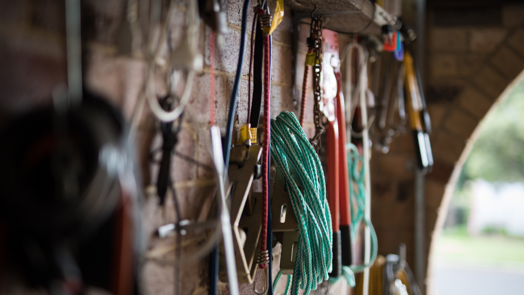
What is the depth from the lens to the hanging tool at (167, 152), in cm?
69.8
